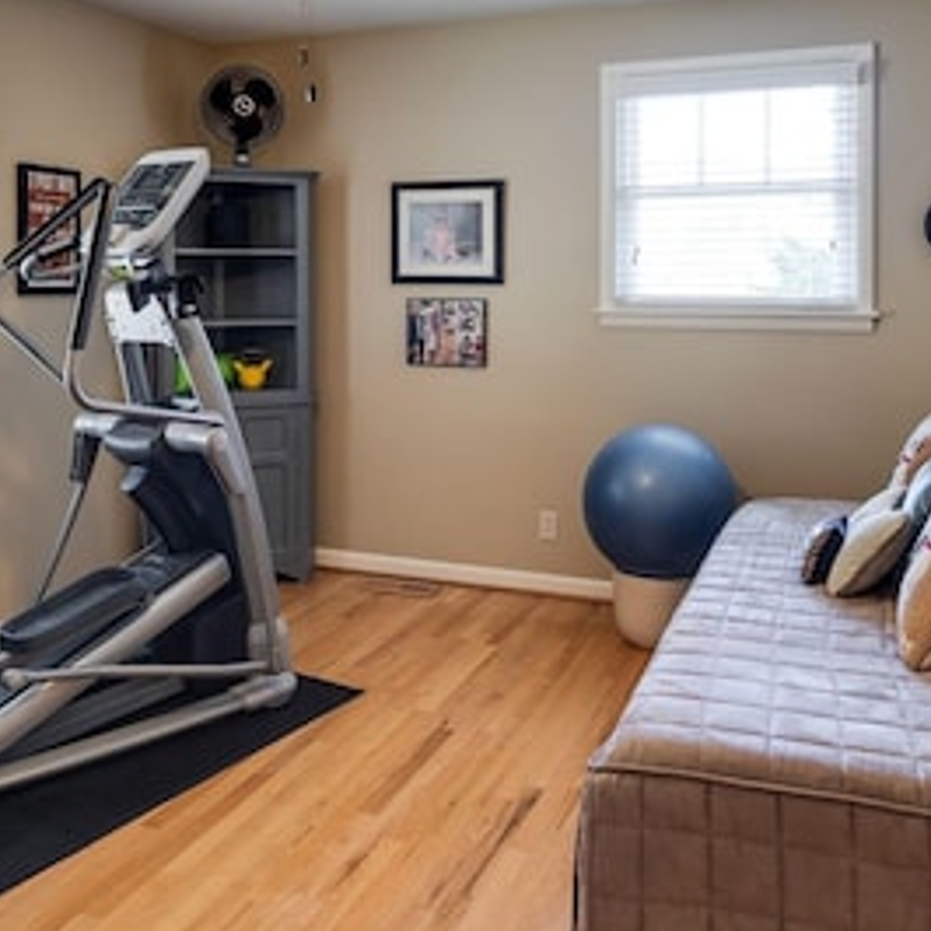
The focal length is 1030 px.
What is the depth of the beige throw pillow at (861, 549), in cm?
250.6
